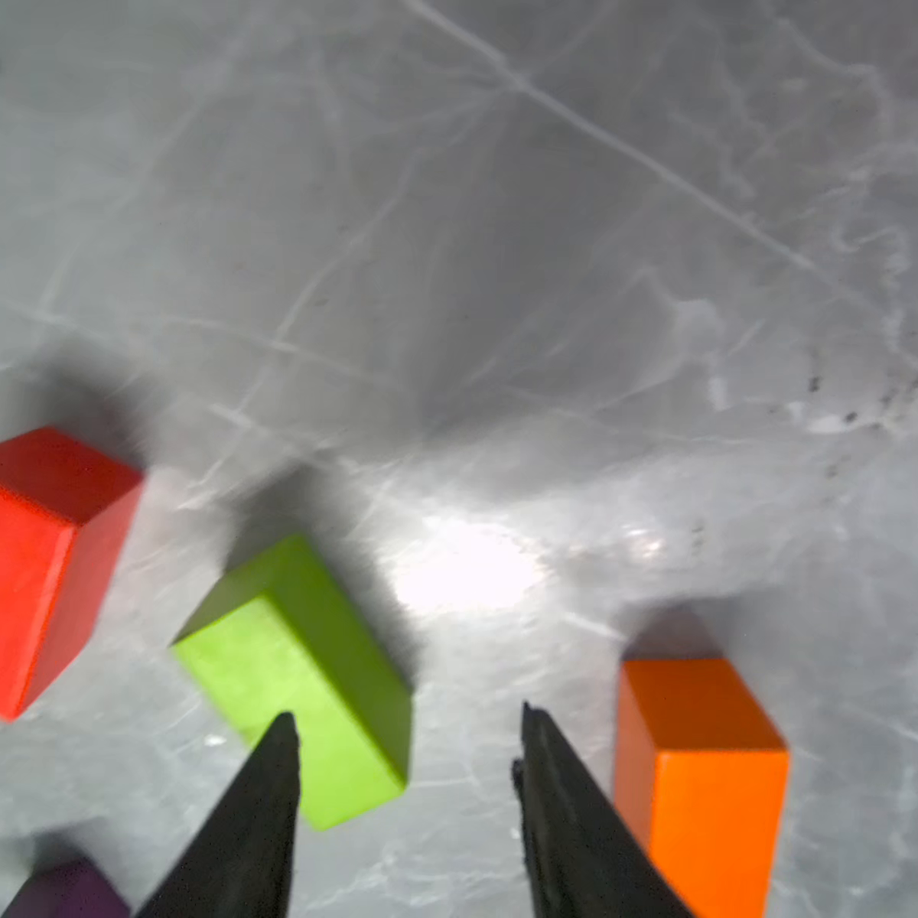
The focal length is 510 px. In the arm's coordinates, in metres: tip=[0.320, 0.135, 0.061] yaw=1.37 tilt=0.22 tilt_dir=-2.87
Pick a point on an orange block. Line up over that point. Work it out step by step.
Orange block: at (702, 747)
Spot straight below the gripper: (407, 590)
Offset right in the picture: about 0.070 m
Offset up in the picture: about -0.019 m
Picture right, in the arm's axes = (cos(yaw), sin(yaw)) = (cos(1.37), sin(1.37)) = (0.199, 0.980)
Picture up, in the arm's axes = (-sin(yaw), cos(yaw)) = (-0.980, 0.199)
Move = offset right * picture right + offset up * picture up = 0.070 * (0.199, 0.980) + (-0.019) * (-0.980, 0.199) = (0.033, 0.065) m
Target = tip + move = (0.320, 0.135) + (0.033, 0.065) = (0.353, 0.200) m
Length of the move = sqrt(0.033^2 + 0.065^2) = 0.073 m
Lined up to begin with (within 0.02 m)? 0.073 >= 0.02, so no
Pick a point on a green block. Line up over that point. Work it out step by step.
Green block: at (278, 648)
Spot straight below the gripper: (407, 590)
Offset right in the picture: about -0.028 m
Offset up in the picture: about 0.002 m
Picture right, in the arm's axes = (cos(yaw), sin(yaw)) = (cos(1.37), sin(1.37)) = (0.199, 0.980)
Picture up, in the arm's axes = (-sin(yaw), cos(yaw)) = (-0.980, 0.199)
Move = offset right * picture right + offset up * picture up = -0.028 * (0.199, 0.980) + 0.002 * (-0.980, 0.199) = (-0.008, -0.027) m
Target = tip + move = (0.320, 0.135) + (-0.008, -0.027) = (0.312, 0.108) m
Length of the move = sqrt((-0.008)^2 + (-0.027)^2) = 0.028 m
Lined up to begin with (within 0.02 m)? 0.028 >= 0.02, so no
